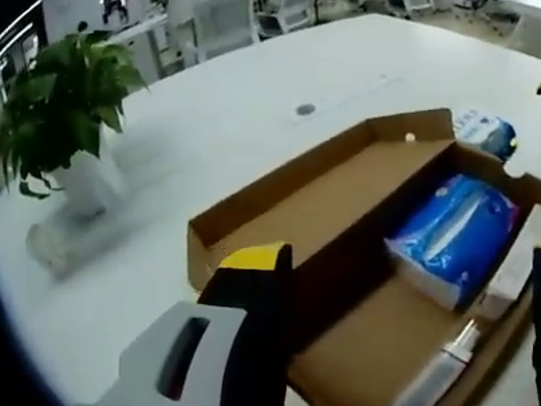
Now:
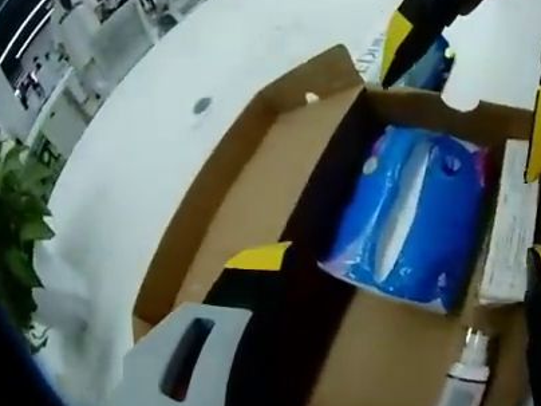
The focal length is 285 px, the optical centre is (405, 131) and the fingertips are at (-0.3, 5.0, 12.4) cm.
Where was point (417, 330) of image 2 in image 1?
[424, 315]
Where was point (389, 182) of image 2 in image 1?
[451, 205]
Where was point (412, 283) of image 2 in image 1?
[447, 267]
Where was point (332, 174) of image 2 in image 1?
[410, 191]
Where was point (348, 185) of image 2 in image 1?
[422, 199]
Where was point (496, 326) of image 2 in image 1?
[487, 326]
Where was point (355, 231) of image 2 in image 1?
[420, 225]
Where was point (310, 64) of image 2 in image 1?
[417, 114]
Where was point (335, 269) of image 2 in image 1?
[396, 245]
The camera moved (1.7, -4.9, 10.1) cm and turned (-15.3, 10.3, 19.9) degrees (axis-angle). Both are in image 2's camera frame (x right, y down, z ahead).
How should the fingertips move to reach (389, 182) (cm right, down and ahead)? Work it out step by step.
Match in image 1: (451, 205)
Lens distortion: small
Corrected for the turn = (451, 205) rotated by (15.3, -10.3, -19.9) degrees = (408, 118)
Disparity in y = 118 − 182 = -64 px
Pixels from centre = 118 − 131 = -13 px
Depth = (focal length × move down − pixels from centre × move ahead) ÷ disparity = (285 × (-4.9) − (-13) × 10.1) ÷ (-64) = (-1396.5 − (-131.3)) ÷ (-64) = -1265.2 ÷ (-64) = 19.8 cm
Right of the camera = (x − centre x) × depth ÷ focal length = (389 − 405) × 19.8 ÷ 285 = -1.1 cm
Down from the camera = (y − centre y) × depth ÷ focal length = (182 − 131) × 19.8 ÷ 285 = 3.5 cm
Offset = (right, down, depth) − fingertips = (-1.1, 3.5, 19.8) − (-0.3, 5.0, 12.4) = (-0.8, -1.5, 7.4) cm
Between the fingers? no
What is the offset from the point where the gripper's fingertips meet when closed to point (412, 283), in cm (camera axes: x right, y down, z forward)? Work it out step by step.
Match in image 1: (447, 267)
Lens distortion: significant, but it mostly cancels in the depth
Corrected for the turn = (447, 267) rotated by (15.3, -10.3, -19.9) degrees = (422, 170)
Disparity in y = 170 − 283 = -113 px
Pixels from centre = 170 − 131 = 39 px
Depth = (focal length × move down − pixels from centre × move ahead) ÷ disparity = (285 × (-4.9) − 39 × 10.1) ÷ (-113) = (-1396.5 − 393.9) ÷ (-113) = -1790.4 ÷ (-113) = 15.8 cm
Right of the camera ≈ 0.4 cm
Down from the camera ≈ 9.4 cm
Offset = (right, down, depth) − fingertips = (0.4, 9.4, 15.8) − (-0.3, 5.0, 12.4) = (0.7, 4.4, 3.4) cm
Between the fingers? no
